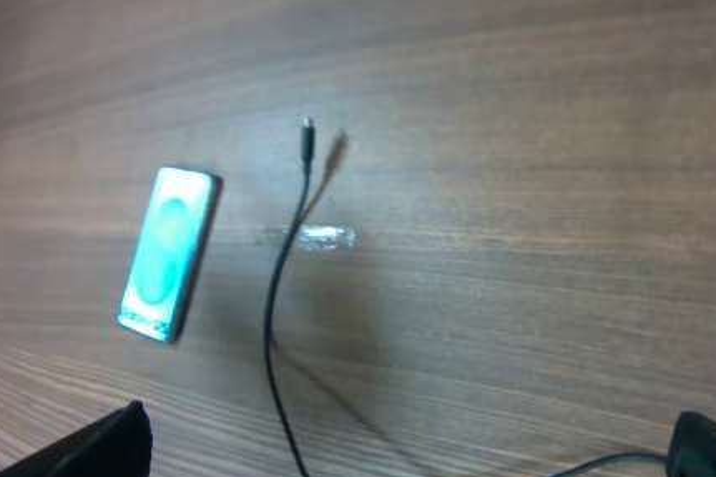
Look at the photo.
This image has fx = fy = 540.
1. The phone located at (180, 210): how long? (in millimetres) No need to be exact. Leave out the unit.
143
